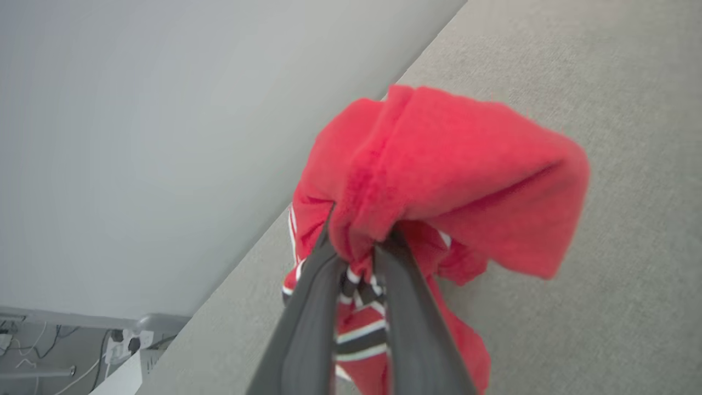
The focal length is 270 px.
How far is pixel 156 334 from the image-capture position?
754 millimetres

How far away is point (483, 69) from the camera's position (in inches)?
13.49

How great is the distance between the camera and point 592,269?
19.7 centimetres

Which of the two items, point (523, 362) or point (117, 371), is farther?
point (117, 371)

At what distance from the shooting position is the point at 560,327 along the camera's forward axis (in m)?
0.188

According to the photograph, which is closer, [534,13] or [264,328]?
[264,328]

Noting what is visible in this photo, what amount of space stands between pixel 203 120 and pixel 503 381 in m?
0.483

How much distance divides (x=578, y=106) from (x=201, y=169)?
1.739 feet

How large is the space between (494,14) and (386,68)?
0.826ft

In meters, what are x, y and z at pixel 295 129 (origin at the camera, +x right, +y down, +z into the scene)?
(-0.110, -0.120, 0.537)

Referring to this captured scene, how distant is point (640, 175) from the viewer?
213 mm

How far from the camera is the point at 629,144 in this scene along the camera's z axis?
0.228m

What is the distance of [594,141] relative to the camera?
0.240m

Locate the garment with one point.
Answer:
(449, 175)

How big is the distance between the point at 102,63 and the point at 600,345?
0.558 metres

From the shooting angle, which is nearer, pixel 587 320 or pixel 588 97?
pixel 587 320

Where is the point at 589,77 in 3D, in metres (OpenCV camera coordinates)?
(0.254, -0.119, 0.274)

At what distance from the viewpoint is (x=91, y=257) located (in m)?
0.417
